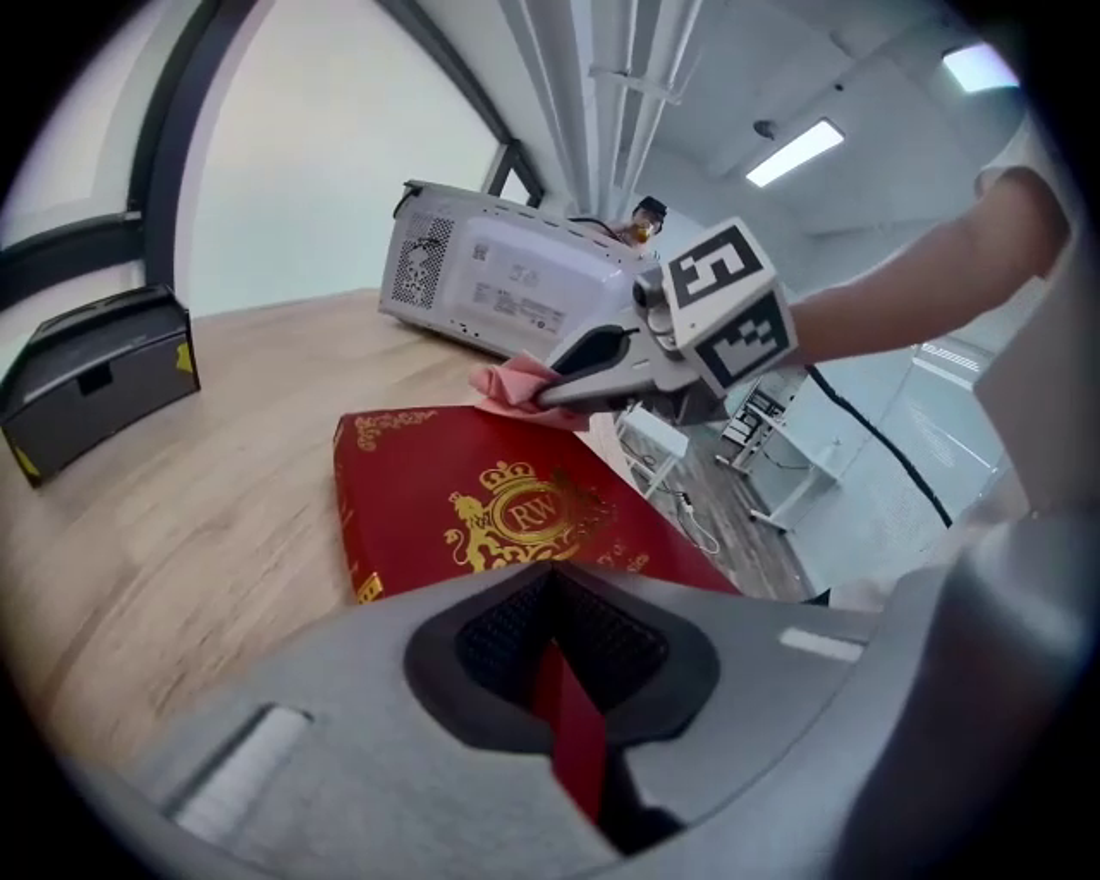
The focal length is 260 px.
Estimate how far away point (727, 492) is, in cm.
228.5
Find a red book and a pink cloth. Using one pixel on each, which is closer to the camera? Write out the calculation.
Red book: at (444, 494), depth ≈ 13.3 cm
Pink cloth: at (509, 385), depth ≈ 20.1 cm
Depths: 13.3 < 20.1
Answer: red book
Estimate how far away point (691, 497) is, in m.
1.937
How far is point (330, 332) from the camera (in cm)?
31.5
